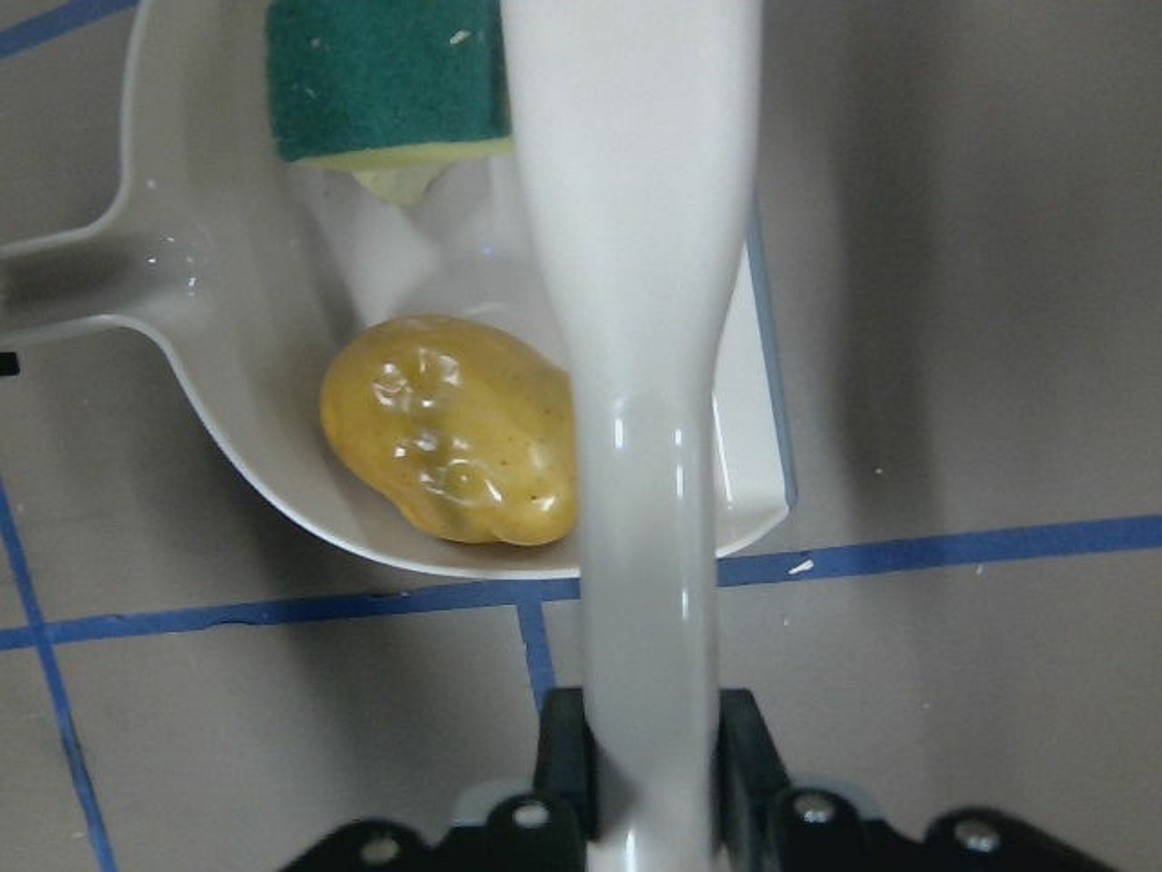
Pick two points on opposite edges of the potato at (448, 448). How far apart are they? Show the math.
Physical span: about 7.0 cm
Endpoints: (448, 317), (448, 540)
Span in pixels = 540 - 317 = 223 px
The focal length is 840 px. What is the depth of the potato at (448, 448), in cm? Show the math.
Distance from the camera = focal length * physical span / span in pixels = 840 * 7.0 / 223 = 26.4 cm
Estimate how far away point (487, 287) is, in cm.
28.4
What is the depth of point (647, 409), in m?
0.132
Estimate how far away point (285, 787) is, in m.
0.355
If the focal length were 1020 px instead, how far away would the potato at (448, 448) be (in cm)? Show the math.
Distance from the camera = focal length * physical span / span in pixels = 1020 * 7.0 / 223 = 32.0 cm
